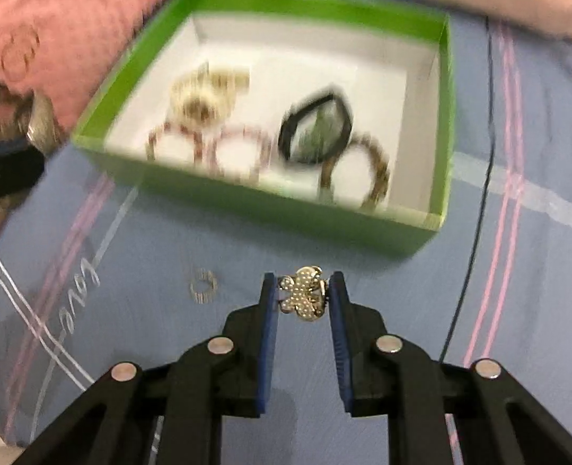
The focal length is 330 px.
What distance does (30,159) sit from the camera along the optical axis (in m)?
0.096

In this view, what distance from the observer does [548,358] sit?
0.190m

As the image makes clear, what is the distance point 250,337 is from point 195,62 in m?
0.336

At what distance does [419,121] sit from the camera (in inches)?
10.51

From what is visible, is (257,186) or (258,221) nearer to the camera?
(257,186)

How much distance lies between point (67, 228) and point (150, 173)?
136 mm

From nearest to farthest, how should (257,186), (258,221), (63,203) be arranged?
1. (257,186)
2. (258,221)
3. (63,203)

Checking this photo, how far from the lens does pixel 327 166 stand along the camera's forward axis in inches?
10.16

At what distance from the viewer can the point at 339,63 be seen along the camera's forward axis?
30.1cm

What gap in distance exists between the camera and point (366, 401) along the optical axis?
6.6 cm

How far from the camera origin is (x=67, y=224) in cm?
27.6

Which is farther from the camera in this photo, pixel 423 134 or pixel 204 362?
pixel 423 134

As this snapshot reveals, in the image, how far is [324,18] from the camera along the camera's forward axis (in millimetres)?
265

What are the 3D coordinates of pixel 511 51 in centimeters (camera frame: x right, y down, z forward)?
(28.7, -22.5, 29.6)

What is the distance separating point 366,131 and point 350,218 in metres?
0.118

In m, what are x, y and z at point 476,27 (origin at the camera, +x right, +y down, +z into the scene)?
(0.249, -0.265, 0.313)

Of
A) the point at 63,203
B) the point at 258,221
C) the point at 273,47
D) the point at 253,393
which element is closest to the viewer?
the point at 253,393

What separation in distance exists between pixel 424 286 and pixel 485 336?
0.216 feet

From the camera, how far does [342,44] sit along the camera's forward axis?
28.8 centimetres

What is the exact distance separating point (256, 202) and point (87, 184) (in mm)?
202

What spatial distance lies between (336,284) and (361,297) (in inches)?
5.00

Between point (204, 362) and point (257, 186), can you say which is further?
point (257, 186)

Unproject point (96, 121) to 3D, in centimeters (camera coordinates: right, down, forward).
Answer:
(-16.5, -9.0, 23.5)
